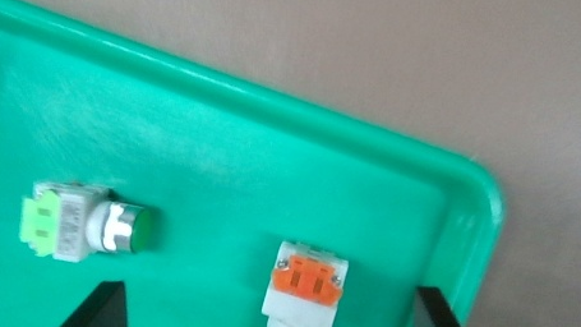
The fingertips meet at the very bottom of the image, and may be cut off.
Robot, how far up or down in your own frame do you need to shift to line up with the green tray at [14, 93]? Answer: Target offset 7 centimetres up.
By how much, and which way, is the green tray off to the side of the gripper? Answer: Should be 16 centimetres left.
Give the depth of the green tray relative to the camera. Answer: I'd estimate 29 centimetres.
